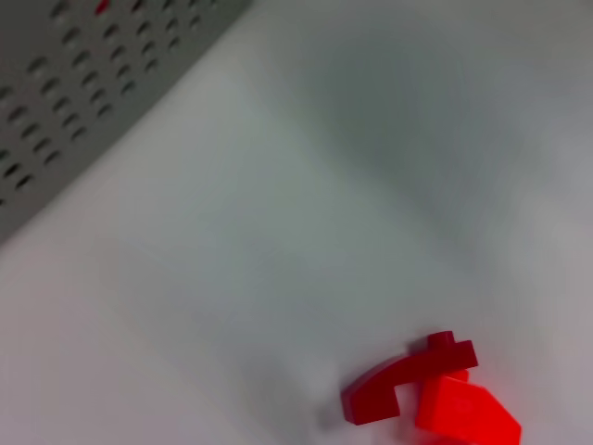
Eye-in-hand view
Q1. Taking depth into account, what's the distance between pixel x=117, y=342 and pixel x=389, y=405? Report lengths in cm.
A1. 9.3 centimetres

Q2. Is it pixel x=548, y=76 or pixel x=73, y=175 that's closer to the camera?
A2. pixel x=73, y=175

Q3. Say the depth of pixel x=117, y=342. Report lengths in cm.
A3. 19.0 centimetres

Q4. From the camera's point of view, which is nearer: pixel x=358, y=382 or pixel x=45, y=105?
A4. pixel x=45, y=105

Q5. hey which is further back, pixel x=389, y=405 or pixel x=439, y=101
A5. pixel x=439, y=101

